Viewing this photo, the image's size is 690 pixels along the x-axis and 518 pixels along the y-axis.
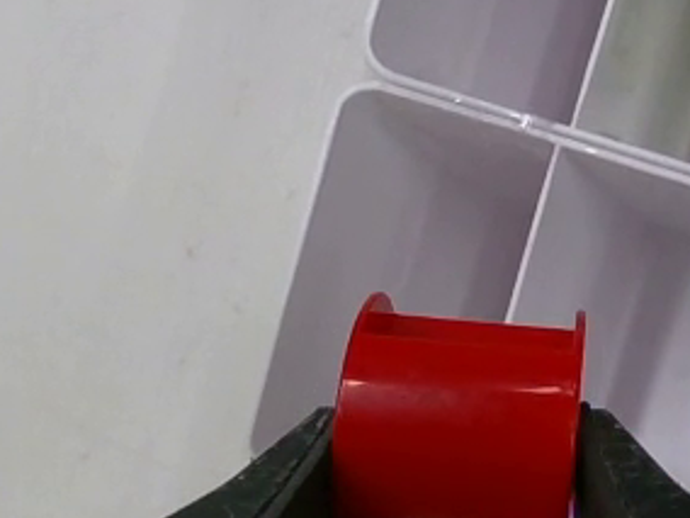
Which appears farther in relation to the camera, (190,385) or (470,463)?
(190,385)

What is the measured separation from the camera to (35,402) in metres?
0.44

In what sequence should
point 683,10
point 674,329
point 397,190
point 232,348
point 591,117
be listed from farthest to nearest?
point 232,348 > point 674,329 > point 683,10 > point 397,190 > point 591,117

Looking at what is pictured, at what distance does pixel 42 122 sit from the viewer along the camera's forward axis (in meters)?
0.46

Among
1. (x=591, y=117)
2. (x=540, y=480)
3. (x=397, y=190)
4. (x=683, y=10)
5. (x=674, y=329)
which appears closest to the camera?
(x=540, y=480)

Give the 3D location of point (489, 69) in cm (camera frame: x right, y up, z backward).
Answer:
(4.2, 5.4, -27.3)

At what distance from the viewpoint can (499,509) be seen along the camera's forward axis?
4.89 inches

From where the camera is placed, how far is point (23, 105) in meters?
0.47

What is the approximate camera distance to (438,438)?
0.12m

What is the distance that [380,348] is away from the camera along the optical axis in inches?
5.27

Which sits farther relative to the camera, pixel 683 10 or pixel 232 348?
pixel 232 348

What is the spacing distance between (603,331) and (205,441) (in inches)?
6.86

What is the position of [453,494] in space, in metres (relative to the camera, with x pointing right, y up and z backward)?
(0.014, -0.032, -0.125)

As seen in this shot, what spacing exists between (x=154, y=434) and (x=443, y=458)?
0.994ft

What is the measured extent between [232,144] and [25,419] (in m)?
0.16

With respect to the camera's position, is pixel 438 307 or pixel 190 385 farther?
pixel 190 385

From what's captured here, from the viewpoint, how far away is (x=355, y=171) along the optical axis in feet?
0.77

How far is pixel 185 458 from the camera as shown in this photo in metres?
0.40

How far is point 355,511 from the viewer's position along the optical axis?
13.0 cm

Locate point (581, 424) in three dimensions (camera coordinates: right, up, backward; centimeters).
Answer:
(3.3, -2.3, -12.8)

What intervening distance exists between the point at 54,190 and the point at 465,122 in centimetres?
27.4

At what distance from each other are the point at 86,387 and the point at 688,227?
270 mm

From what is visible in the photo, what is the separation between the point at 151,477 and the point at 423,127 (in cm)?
23.2
